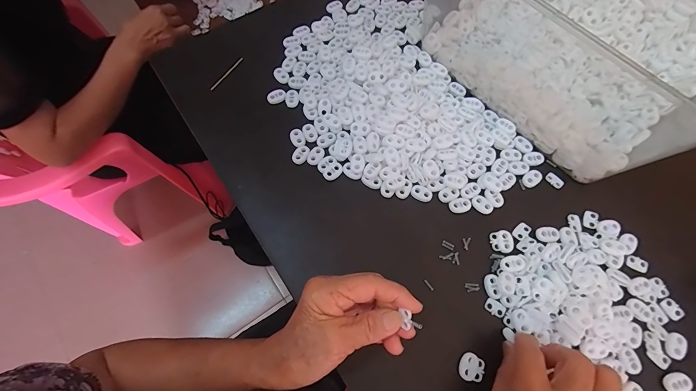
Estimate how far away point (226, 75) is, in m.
0.40
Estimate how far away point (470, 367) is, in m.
0.28
